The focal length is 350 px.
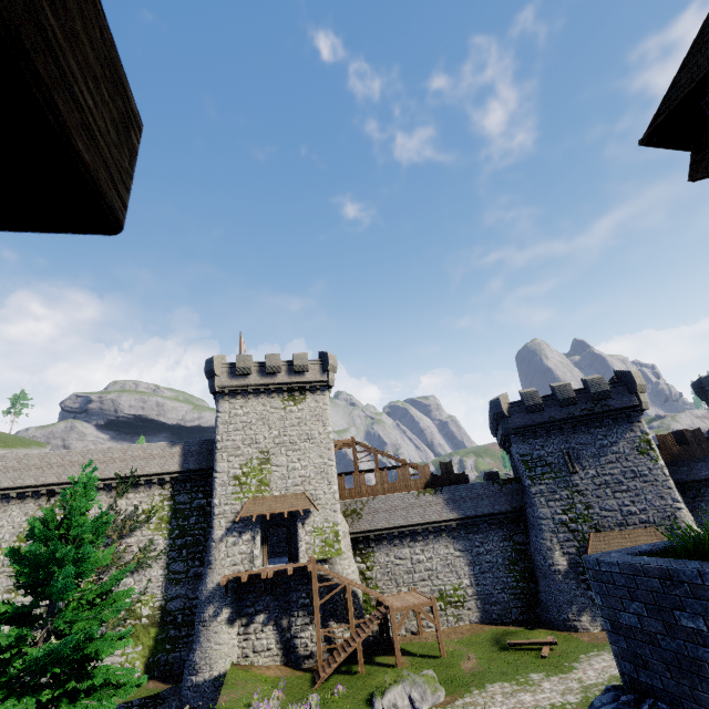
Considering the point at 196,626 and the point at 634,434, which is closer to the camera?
the point at 196,626

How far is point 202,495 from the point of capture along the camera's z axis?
30.1 m

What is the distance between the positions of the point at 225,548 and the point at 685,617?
91.1 ft

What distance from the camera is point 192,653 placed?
923 inches

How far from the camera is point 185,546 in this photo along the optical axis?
28.4m

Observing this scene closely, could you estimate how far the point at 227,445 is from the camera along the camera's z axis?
29.4 m

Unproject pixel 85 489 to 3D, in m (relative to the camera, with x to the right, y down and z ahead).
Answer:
(-9.58, 4.80, 12.64)

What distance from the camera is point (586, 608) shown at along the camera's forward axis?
24875 millimetres

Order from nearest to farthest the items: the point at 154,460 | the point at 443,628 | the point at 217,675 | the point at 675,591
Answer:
the point at 675,591
the point at 217,675
the point at 443,628
the point at 154,460

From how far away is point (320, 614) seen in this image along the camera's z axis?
997 inches

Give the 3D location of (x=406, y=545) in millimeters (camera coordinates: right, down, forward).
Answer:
(4346, 16121, 29906)

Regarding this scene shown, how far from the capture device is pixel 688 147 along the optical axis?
5.71 metres

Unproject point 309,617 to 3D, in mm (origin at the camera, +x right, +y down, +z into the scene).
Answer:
(-3184, 18671, 25156)

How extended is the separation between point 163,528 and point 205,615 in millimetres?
7855

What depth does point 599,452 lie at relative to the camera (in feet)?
92.3

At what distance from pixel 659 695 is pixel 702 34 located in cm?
1007

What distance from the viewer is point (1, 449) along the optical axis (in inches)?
2429

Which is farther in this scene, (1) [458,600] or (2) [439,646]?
(1) [458,600]

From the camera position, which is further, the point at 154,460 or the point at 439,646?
the point at 154,460

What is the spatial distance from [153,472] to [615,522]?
36.4 metres

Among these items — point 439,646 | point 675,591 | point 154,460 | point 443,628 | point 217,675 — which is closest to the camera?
point 675,591

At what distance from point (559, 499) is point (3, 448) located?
8539 centimetres

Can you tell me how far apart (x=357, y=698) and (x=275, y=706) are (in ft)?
15.6
